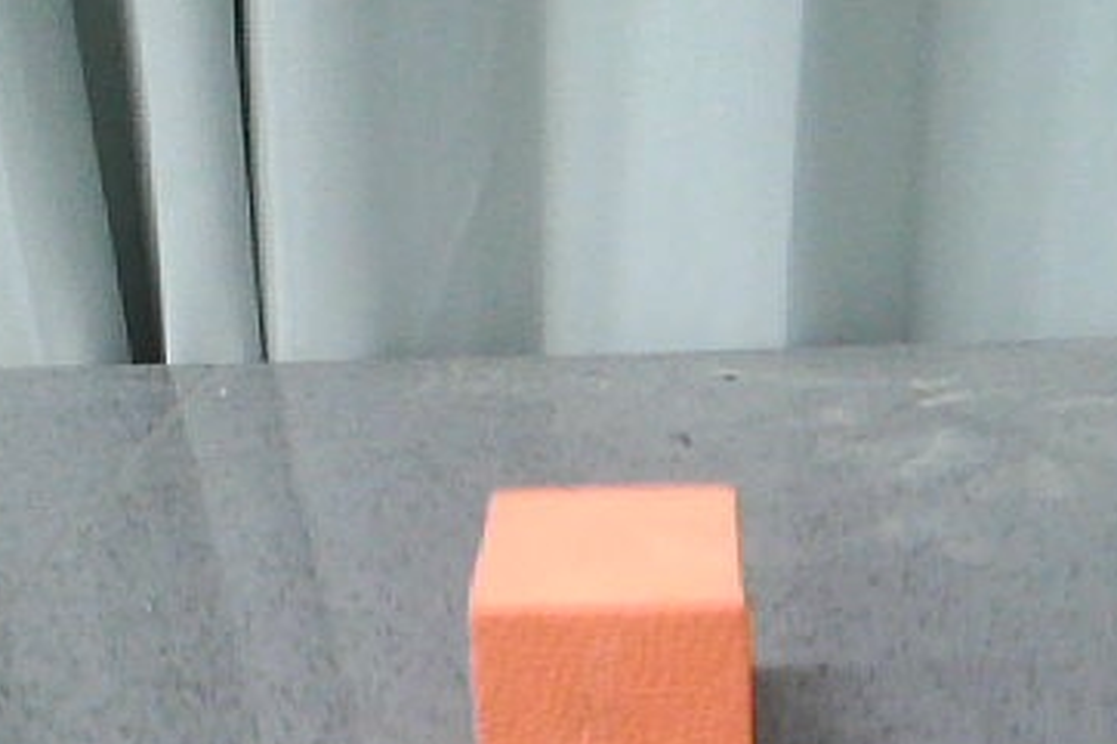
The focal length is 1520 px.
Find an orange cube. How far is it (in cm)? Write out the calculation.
Pixel: (615, 631)
Opposite edges: (474, 667), (752, 662)
Apparent size = sqrt((752 - 474)**2 + (667 - 662)**2) = 278 px
Actual size ~ 5.8 cm
Depth = focal length * actual size / apparent size = 1520 * 5.8 / 278 = 31.7 cm
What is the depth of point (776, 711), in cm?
38.6
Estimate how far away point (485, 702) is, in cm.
32.2
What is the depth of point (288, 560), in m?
0.481
